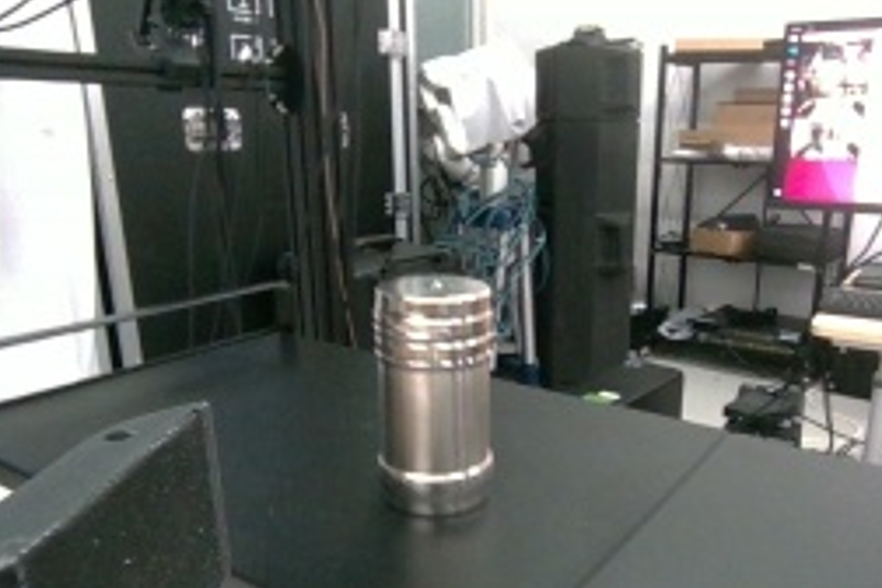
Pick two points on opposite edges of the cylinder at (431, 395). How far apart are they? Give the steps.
True span ≈ 3.7 cm
Opposite edges: (379, 395), (488, 395)
Apparent span = 488 − 379 = 109 px
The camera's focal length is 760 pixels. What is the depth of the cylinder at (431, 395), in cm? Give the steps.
Depth = focal length × true span / apparent span = 760 × 3.7 / 109 = 25.8 cm
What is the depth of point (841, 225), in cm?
287.2
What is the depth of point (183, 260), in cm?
198.4
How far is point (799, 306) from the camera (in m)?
3.121
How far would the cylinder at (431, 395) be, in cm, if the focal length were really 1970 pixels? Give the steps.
Depth = focal length × true span / apparent span = 1970 × 3.7 / 109 = 66.9 cm
